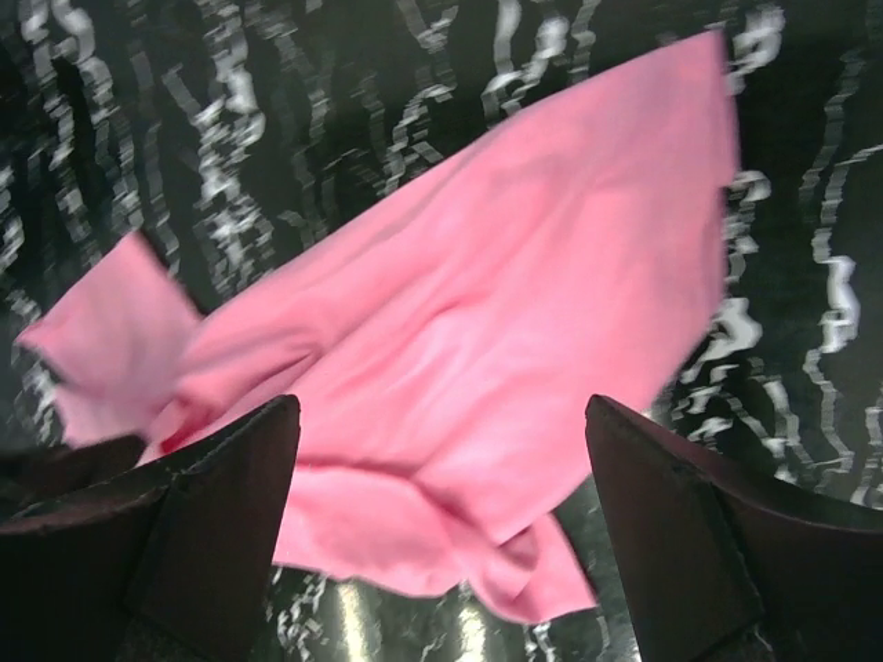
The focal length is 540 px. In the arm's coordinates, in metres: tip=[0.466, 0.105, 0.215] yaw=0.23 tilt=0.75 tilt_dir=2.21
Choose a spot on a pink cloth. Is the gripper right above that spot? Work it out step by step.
Pink cloth: pixel (541, 275)
Where the gripper would land: (553, 309)
Error right in the image ≈ -0.007 m
Error up in the image ≈ 0.021 m
Image right, in the arm's axes = (cos(yaw), sin(yaw)) = (cos(0.23), sin(0.23)) = (0.974, 0.228)
Image up, in the arm's axes = (-sin(yaw), cos(yaw)) = (-0.228, 0.974)
Move = error right × image right + error up × image up = -0.007 × (0.974, 0.228) + 0.021 × (-0.228, 0.974) = (-0.012, 0.019) m
Target = tip + move = (0.466, 0.105) + (-0.012, 0.019) = (0.454, 0.124) m
Length of the move = √((-0.012)² + 0.019²) = 0.022 m
Lined up (within 0.02 m)? 0.022 ≥ 0.02, so no
